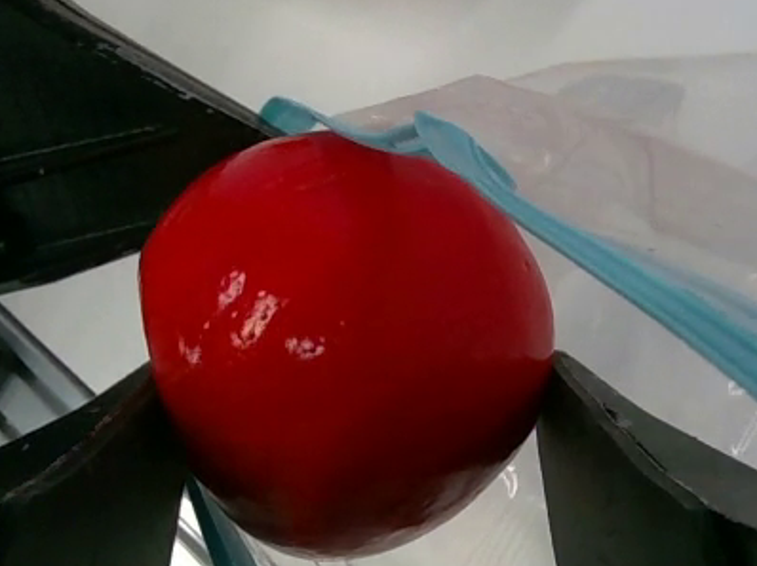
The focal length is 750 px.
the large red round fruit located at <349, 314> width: 7 cm.
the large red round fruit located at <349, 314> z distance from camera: 11 cm.
